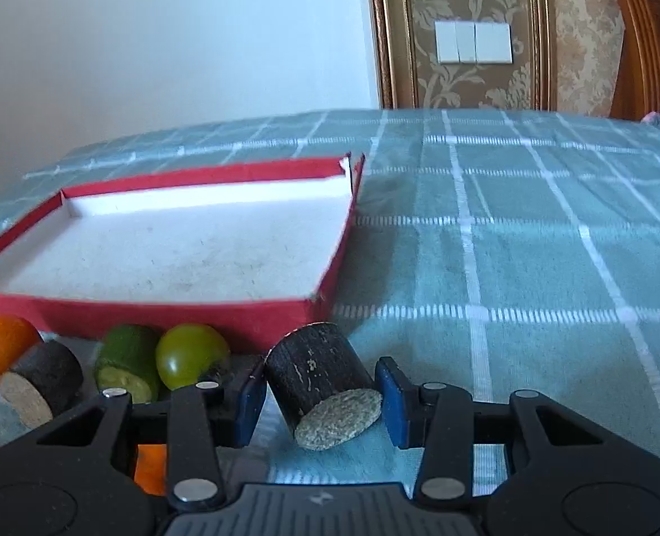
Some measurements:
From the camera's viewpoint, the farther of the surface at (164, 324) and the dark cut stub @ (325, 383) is the surface at (164, 324).
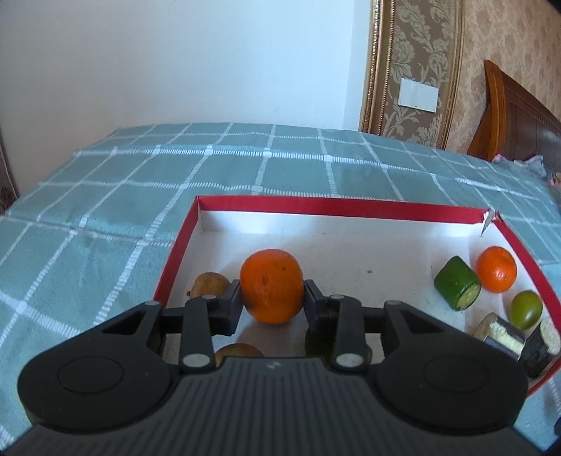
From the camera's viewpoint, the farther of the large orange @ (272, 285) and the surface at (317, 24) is the surface at (317, 24).
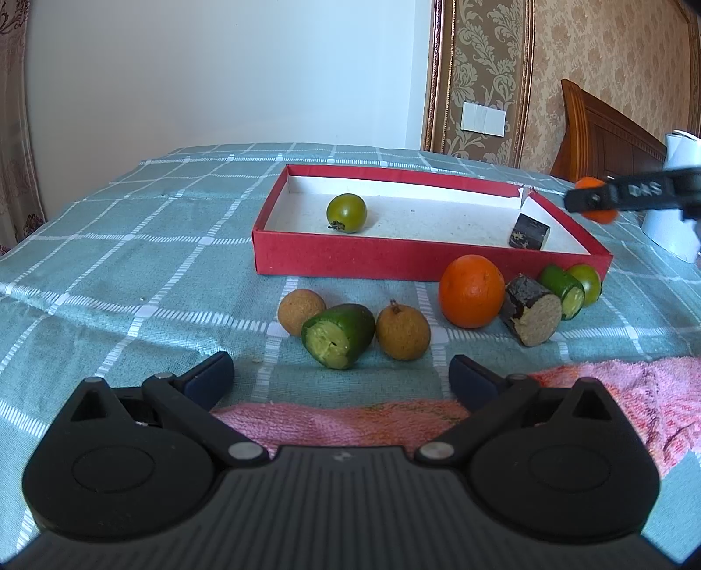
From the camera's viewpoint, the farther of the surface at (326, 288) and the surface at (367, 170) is the surface at (367, 170).
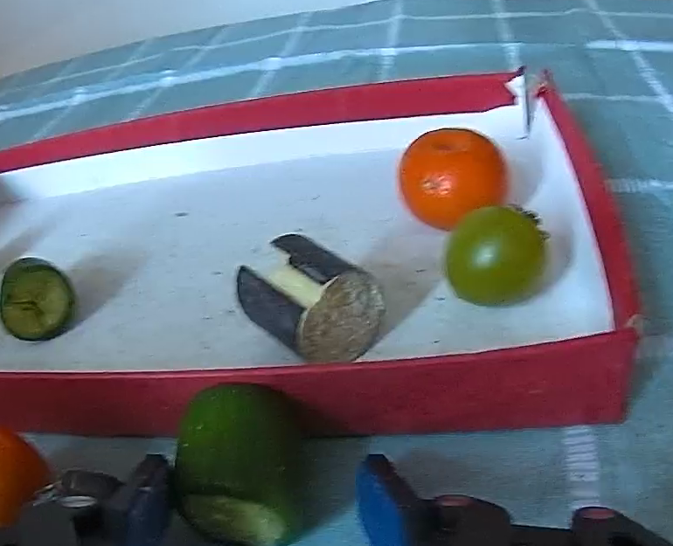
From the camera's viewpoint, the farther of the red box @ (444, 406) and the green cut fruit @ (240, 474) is the red box.
